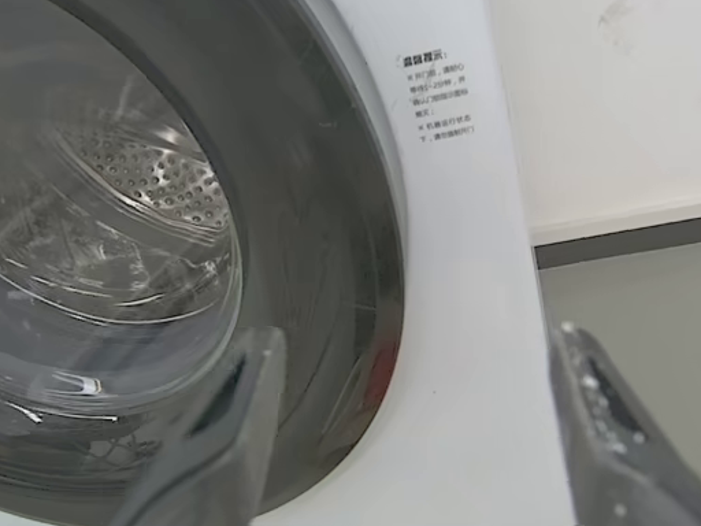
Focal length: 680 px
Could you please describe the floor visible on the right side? A plain grey floor.
From the camera, how far is the point at (122,158)? Close to 467 mm.
how far away is the point at (578,104) from the camera in this shot That's 950 mm.
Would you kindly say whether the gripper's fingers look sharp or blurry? Rather blurry.
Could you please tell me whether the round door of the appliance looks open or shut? It looks shut.
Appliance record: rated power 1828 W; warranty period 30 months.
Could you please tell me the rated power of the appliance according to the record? The rated power of the appliance is 1828 W.
